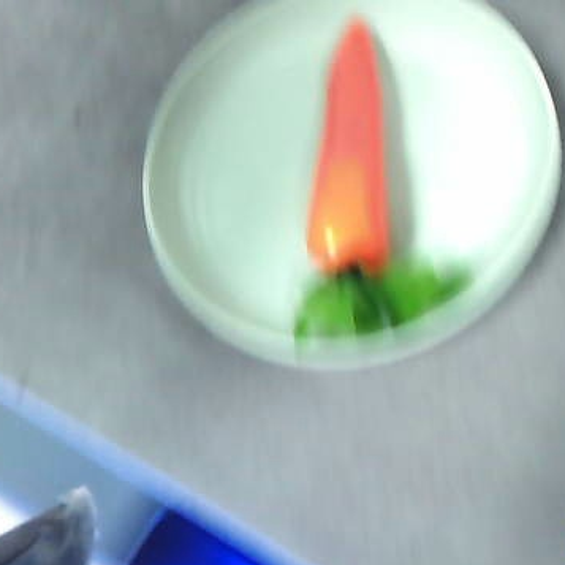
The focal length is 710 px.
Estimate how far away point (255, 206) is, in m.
0.36
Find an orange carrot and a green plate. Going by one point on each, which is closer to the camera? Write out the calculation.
Orange carrot: pixel (348, 225), depth ≈ 30.9 cm
Green plate: pixel (470, 122), depth ≈ 34.7 cm
Compare the depths: 30.9 < 34.7
Closer to the camera: orange carrot
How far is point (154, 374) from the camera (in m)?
0.36
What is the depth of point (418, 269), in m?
0.34
